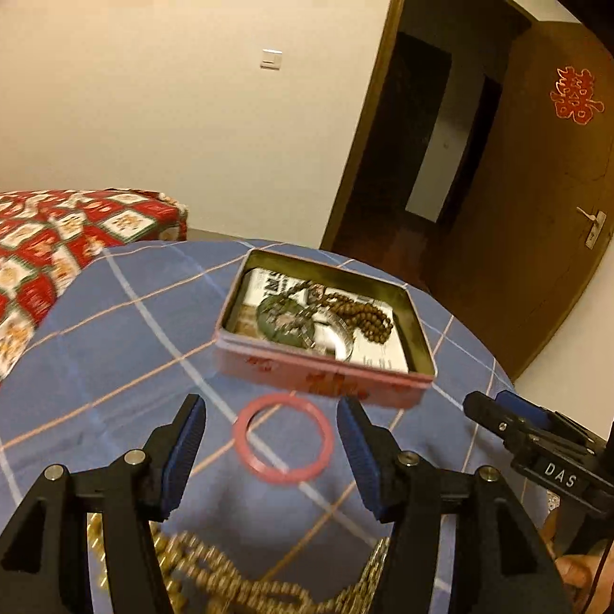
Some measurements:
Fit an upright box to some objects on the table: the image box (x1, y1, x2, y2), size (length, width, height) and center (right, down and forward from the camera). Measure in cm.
- pink metal tin box: [214, 249, 436, 409]; [20.7, 15.9, 4.8]; [2.3, 1.4, 29.1] cm

